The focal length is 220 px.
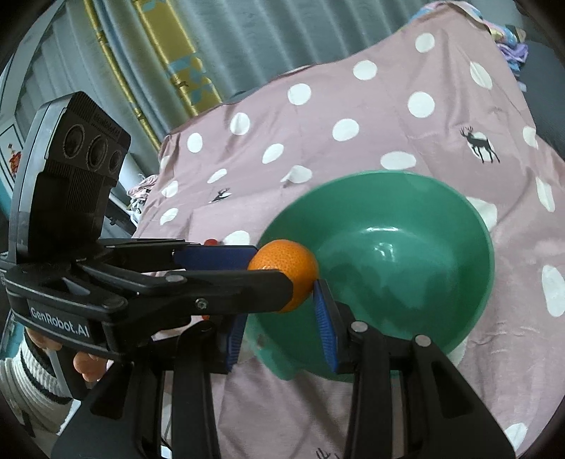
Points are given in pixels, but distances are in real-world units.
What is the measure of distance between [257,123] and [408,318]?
1.995 feet

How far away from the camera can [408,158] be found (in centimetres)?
33.1

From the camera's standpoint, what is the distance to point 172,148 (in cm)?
67.9

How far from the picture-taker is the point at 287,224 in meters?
0.233

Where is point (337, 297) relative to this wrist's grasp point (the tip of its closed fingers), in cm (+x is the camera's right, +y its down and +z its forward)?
(5.4, 3.2, 8.2)

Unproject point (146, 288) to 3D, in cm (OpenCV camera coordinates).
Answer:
(-4.6, 2.0, 6.0)

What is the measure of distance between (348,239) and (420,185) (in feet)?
0.351

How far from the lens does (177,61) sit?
2.401 ft

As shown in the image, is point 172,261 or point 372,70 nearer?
point 172,261

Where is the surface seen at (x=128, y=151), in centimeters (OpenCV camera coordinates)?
(-102.2, -52.0, 108.5)

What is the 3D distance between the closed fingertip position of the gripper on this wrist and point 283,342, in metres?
0.041

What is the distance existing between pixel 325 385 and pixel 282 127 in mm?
584

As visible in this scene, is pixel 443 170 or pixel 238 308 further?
pixel 443 170

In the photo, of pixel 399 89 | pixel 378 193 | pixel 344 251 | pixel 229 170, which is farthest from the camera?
pixel 229 170

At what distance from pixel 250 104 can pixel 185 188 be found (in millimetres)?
344

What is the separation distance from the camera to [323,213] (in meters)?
0.246

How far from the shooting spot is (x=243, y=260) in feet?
0.474

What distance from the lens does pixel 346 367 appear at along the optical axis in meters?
0.064

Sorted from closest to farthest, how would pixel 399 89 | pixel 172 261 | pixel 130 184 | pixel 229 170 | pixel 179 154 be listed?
1. pixel 172 261
2. pixel 399 89
3. pixel 229 170
4. pixel 179 154
5. pixel 130 184

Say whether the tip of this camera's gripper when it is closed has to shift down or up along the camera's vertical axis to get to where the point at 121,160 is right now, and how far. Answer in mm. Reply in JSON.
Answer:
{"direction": "up", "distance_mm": 88}

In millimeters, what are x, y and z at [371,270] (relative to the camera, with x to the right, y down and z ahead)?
(95, 43, 218)

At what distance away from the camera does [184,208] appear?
0.565 metres

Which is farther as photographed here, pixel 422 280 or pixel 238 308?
pixel 422 280

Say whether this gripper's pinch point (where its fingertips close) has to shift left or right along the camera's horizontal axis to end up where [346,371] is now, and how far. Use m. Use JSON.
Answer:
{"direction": "right", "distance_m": 0.022}

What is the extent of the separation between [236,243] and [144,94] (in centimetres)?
107.6

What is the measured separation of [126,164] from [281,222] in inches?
50.76

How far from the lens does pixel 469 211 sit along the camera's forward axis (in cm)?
12.8
